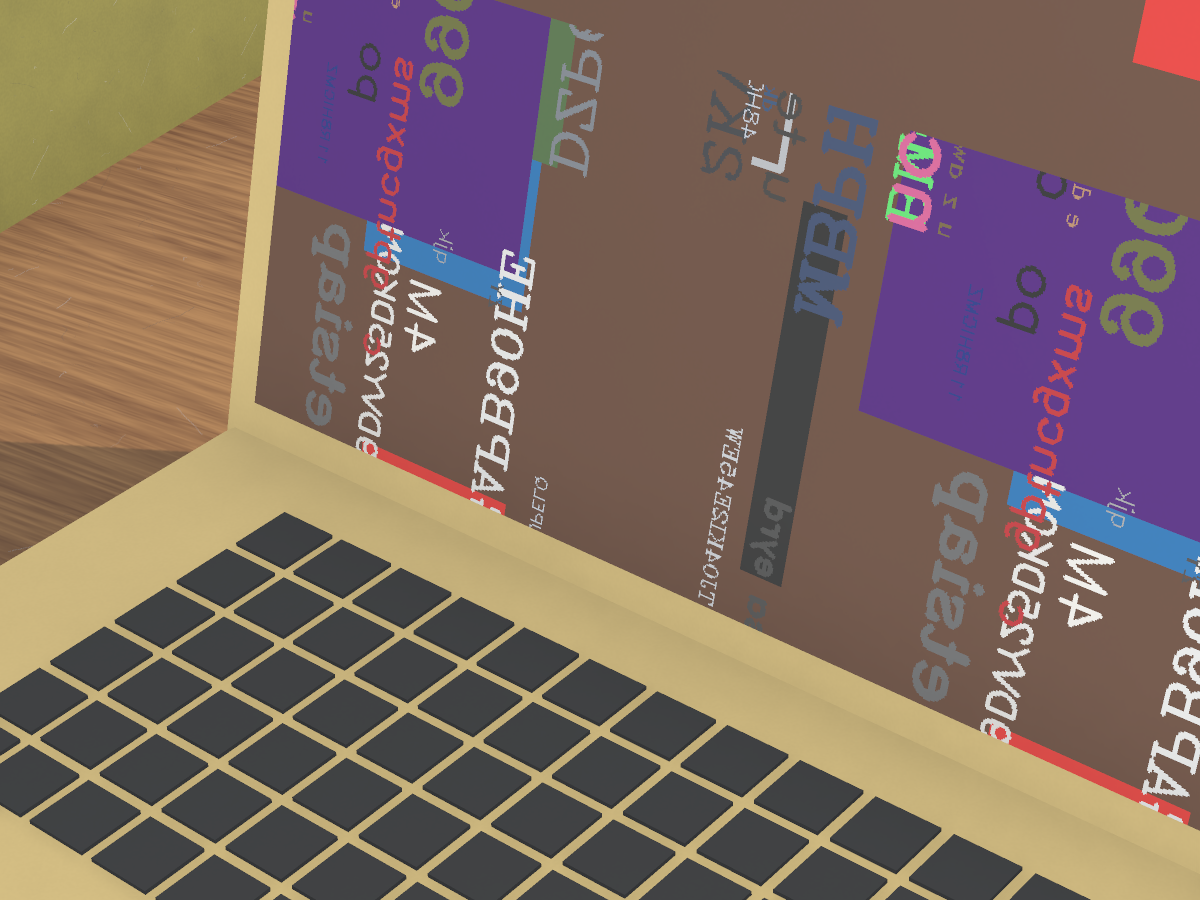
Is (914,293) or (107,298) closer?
(914,293)

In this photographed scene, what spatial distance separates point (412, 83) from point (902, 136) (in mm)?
132

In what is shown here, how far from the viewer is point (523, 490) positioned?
61.5cm

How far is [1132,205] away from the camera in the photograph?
504 millimetres

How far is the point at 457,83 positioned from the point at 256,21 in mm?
281

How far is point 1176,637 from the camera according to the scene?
0.516 m

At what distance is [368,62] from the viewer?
2.031ft

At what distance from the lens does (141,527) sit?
637mm

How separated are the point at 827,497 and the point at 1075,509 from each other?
0.059 metres

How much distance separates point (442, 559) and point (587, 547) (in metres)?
0.037

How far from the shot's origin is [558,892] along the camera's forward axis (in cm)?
52.4

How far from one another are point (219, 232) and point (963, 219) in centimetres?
31.8

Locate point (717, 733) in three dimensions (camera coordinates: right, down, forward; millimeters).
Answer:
(25, 60, 564)

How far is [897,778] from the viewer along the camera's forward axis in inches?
21.69

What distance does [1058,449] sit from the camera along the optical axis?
0.524 m

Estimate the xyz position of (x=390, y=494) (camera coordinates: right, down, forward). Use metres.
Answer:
(-0.050, 0.011, 0.643)

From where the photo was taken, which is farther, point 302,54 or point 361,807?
point 302,54

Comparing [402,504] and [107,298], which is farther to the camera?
[107,298]

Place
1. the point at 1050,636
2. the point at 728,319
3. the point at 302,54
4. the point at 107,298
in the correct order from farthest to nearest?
1. the point at 107,298
2. the point at 302,54
3. the point at 728,319
4. the point at 1050,636

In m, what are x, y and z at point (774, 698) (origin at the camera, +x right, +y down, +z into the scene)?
(0.038, 0.053, 0.574)

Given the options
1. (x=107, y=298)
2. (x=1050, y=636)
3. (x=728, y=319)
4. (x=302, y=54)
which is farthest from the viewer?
(x=107, y=298)

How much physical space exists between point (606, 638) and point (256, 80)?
0.342 meters

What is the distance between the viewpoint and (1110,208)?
0.507 metres
